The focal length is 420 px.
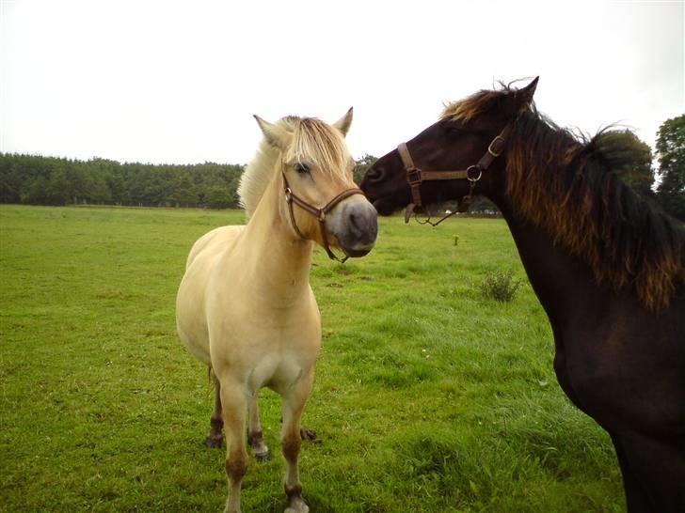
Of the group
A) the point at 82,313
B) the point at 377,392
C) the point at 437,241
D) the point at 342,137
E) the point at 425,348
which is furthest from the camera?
the point at 437,241

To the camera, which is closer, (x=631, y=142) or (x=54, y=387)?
(x=631, y=142)

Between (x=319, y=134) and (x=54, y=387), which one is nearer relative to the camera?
(x=319, y=134)

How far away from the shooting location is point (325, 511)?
3.32 meters

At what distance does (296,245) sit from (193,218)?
39.3 meters

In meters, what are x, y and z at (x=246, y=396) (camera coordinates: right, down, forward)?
(-0.67, 0.99, 2.95)

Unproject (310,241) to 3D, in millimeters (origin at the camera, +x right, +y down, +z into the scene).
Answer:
(-210, -97, 2787)

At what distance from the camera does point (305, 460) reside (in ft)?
13.1

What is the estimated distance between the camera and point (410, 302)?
9.43m

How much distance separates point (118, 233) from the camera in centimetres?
2461

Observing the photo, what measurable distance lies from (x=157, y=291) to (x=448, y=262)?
9588 mm

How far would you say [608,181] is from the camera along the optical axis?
2.12 m

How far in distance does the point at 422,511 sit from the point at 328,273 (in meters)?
10.5

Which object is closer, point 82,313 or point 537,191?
point 537,191

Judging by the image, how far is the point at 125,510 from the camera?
3354 mm

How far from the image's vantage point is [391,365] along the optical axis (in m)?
5.90

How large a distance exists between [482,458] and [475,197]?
7.34ft

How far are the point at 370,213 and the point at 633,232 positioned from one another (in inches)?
51.2

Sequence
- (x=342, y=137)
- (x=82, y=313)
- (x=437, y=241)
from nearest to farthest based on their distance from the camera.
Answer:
(x=342, y=137) → (x=82, y=313) → (x=437, y=241)

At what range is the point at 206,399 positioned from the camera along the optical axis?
5.31 m

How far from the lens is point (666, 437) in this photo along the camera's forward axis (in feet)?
6.43

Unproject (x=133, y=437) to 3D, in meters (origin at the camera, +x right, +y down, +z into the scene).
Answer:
(-2.21, 1.91, 4.41)

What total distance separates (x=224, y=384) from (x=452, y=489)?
78.3 inches
